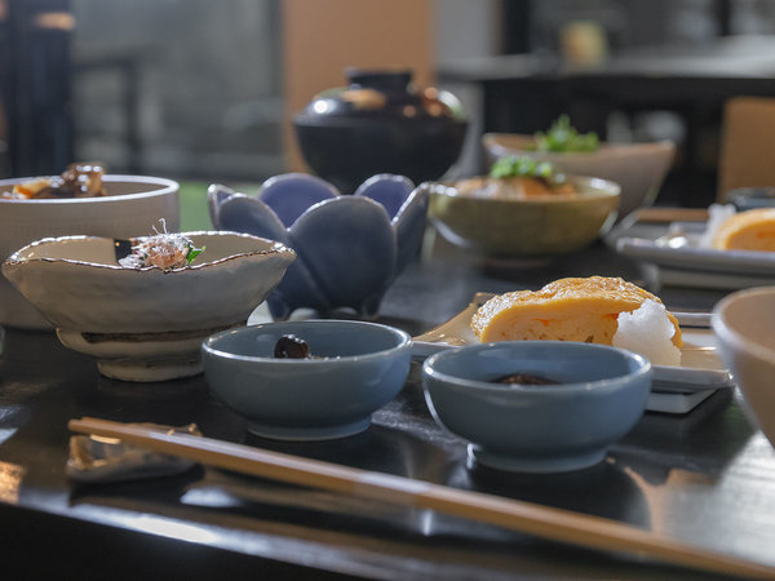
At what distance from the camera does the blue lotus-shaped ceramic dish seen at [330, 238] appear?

That's 70.0 cm.

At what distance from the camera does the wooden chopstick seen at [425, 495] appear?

That's 48.1 cm.

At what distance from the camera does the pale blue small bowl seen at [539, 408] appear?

That's 51.4 cm.

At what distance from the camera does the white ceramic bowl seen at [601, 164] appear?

That's 97.6 cm.

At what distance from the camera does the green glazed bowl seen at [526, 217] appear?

That's 83.9 cm.

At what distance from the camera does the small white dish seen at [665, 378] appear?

That's 57.5 cm.

